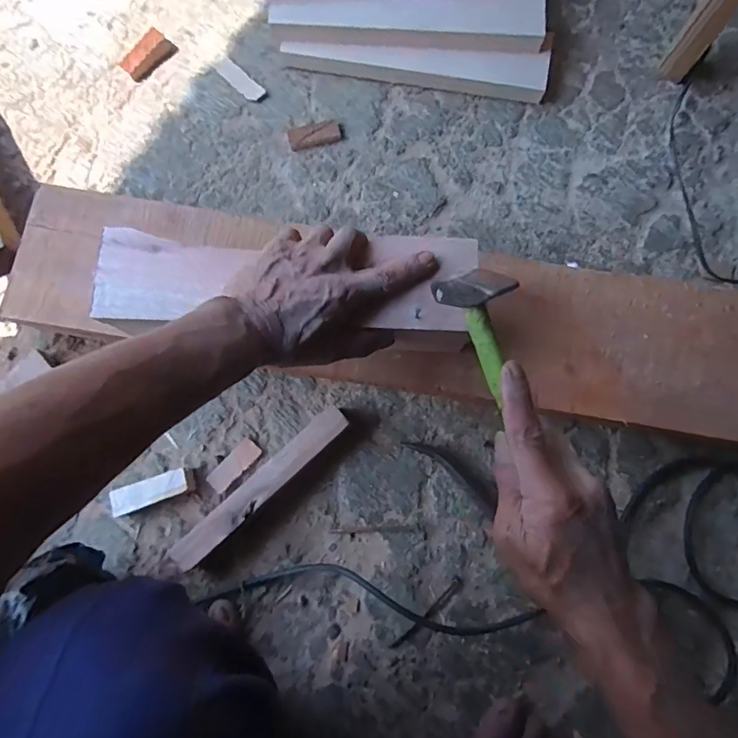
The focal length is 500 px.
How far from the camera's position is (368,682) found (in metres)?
0.508

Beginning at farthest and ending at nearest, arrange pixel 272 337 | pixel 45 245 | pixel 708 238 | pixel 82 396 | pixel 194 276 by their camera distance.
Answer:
1. pixel 708 238
2. pixel 45 245
3. pixel 194 276
4. pixel 272 337
5. pixel 82 396

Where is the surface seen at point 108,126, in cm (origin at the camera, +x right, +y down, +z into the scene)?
(-32.7, -30.5, 61.6)

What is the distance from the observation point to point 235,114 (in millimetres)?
617

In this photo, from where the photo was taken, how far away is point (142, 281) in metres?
0.421

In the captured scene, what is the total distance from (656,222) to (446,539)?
44.2 centimetres

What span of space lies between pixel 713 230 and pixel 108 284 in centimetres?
66.1

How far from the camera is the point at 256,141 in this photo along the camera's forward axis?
61.1 centimetres

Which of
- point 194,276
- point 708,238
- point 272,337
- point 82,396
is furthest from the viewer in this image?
point 708,238

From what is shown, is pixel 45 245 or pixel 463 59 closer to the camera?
pixel 45 245

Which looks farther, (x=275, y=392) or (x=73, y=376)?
(x=275, y=392)

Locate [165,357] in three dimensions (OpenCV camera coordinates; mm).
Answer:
(-124, -7, 300)

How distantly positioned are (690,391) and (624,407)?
6.6cm

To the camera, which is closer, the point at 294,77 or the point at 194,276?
the point at 194,276

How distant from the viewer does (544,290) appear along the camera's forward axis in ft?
1.658

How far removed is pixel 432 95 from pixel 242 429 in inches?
18.56

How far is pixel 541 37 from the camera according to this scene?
58.3 cm

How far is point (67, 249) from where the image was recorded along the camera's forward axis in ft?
1.726

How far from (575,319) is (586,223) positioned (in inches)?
6.31

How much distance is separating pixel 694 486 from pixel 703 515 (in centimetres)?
3.2

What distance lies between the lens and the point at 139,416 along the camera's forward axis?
28.2 cm

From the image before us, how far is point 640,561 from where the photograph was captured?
51.9 cm

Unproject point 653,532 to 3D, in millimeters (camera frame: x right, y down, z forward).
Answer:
(300, 173, 529)
